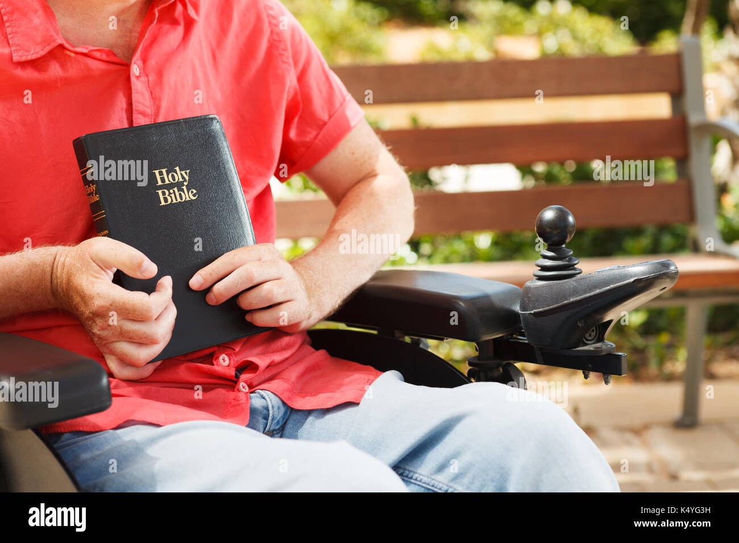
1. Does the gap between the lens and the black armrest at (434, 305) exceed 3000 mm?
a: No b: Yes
a
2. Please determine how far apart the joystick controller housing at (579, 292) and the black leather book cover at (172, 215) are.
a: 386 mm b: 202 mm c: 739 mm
a
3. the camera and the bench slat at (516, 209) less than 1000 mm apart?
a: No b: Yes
a
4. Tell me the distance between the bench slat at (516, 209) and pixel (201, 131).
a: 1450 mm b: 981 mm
b
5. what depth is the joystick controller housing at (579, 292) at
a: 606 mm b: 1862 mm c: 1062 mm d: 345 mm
c
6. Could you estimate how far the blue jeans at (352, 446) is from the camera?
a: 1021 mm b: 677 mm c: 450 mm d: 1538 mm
a
